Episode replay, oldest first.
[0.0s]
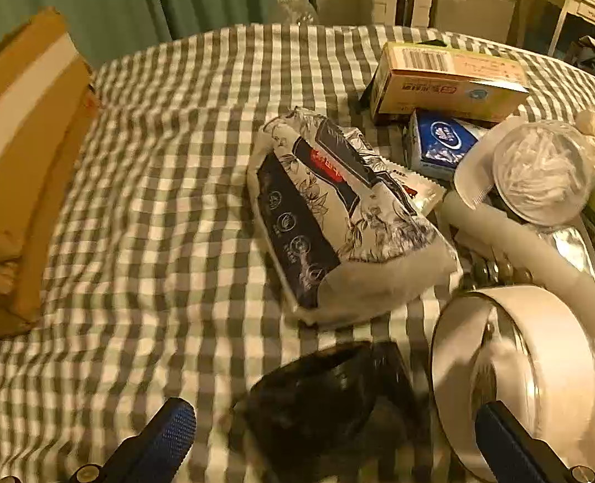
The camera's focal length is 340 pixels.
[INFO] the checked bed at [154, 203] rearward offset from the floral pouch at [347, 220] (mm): 81
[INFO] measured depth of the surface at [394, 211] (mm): 145
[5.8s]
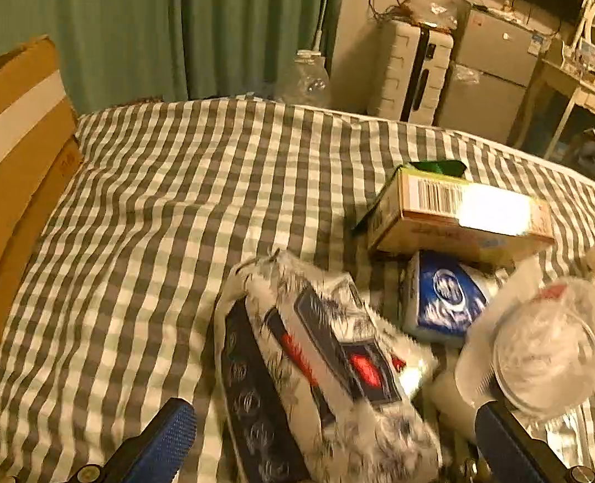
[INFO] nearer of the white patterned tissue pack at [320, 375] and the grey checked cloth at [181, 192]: white patterned tissue pack
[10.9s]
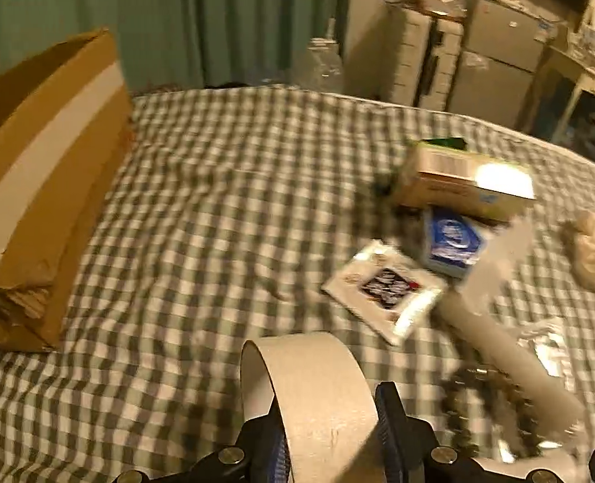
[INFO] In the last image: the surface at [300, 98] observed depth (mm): 381
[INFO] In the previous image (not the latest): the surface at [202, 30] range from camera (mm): 1632
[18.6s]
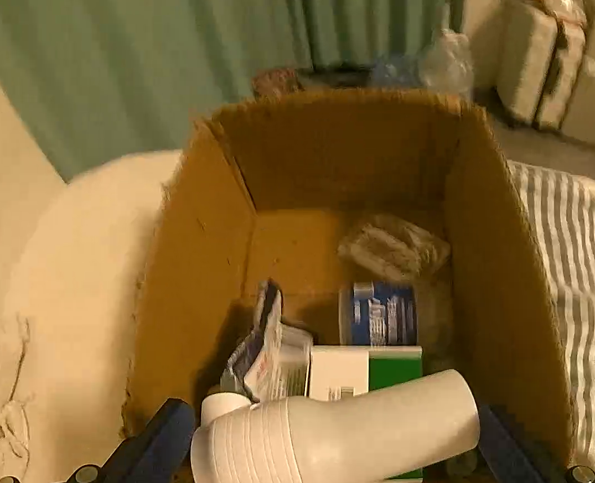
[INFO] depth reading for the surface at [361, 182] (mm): 344
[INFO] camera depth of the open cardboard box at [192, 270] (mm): 255
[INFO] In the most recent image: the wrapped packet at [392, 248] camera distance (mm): 335
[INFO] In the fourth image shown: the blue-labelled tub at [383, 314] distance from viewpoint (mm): 246
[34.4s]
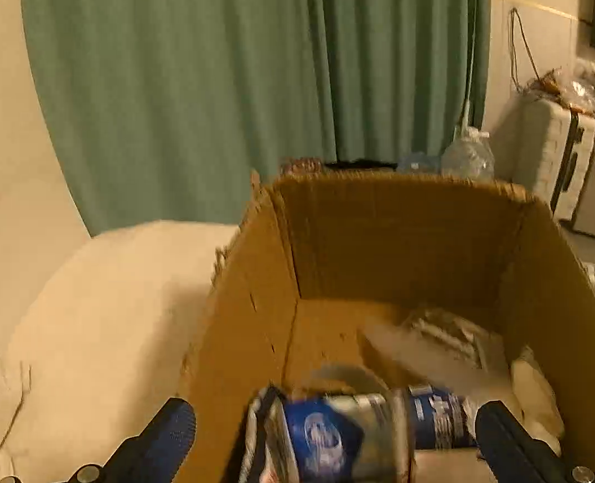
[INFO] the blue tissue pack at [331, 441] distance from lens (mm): 165
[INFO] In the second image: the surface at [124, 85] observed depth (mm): 1397
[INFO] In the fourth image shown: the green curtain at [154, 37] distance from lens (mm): 746
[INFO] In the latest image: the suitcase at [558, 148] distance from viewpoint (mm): 1173
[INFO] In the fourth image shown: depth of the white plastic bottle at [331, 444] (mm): 90
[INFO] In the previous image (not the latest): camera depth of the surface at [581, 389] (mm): 223
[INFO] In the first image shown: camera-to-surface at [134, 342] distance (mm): 179
